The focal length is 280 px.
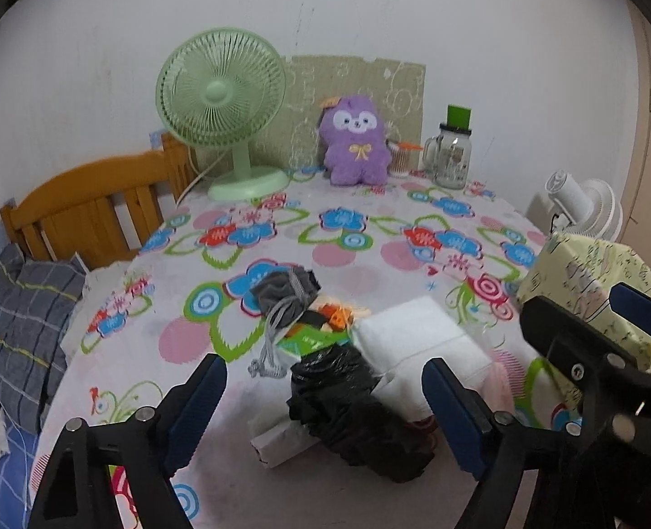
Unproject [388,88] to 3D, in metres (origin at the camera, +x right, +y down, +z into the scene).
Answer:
(0.150, -0.426, 0.563)

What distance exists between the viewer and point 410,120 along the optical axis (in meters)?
0.61

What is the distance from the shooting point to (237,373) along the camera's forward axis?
21.1 centimetres

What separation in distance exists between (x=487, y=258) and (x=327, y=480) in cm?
33.7

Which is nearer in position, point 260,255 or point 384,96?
point 260,255

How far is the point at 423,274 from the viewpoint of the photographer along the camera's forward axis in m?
0.32

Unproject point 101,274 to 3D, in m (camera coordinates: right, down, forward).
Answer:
(-0.523, 0.013, 0.496)

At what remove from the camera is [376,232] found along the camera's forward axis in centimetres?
39.8

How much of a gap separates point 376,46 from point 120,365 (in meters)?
0.75

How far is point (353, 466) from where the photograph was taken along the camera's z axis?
0.15 metres

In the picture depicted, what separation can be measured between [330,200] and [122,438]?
47.5 centimetres

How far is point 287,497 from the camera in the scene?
130 mm

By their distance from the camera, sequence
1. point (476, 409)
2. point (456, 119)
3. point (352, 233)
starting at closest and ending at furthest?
point (476, 409), point (352, 233), point (456, 119)

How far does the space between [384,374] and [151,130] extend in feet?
2.46

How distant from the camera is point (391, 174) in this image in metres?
0.62

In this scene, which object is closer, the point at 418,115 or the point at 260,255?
the point at 260,255

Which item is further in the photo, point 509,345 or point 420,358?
point 509,345

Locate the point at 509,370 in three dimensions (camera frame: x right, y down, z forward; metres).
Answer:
(0.169, 0.093, 0.201)

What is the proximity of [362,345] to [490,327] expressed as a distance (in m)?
0.15

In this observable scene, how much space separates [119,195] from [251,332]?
69.5 cm

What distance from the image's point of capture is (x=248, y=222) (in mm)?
432

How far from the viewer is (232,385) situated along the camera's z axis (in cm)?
20.2

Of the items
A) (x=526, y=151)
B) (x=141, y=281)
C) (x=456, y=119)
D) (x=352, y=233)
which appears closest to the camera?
(x=141, y=281)
